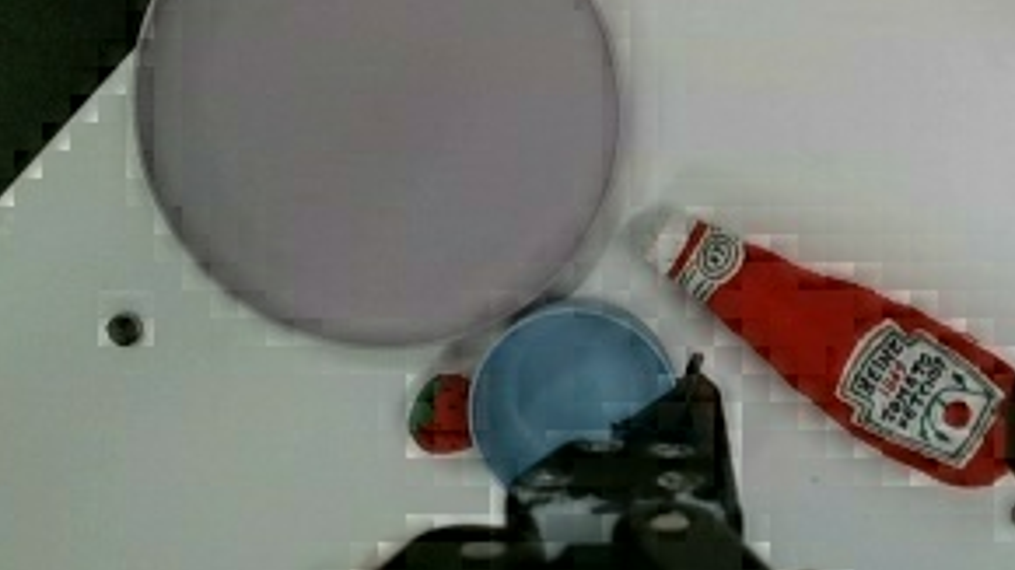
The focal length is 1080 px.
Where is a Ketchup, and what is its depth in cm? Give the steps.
Pixel: (908, 382)
Edges: (809, 392), (860, 288)
Apparent size = sqrt((860 - 809)**2 + (392 - 288)**2) = 116 px
Actual size ~ 5.7 cm
Depth = focal length * actual size / apparent size = 1080 * 5.7 / 116 = 53.1 cm
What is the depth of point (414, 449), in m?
0.563
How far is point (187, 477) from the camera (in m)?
0.564
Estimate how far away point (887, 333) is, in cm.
51.6
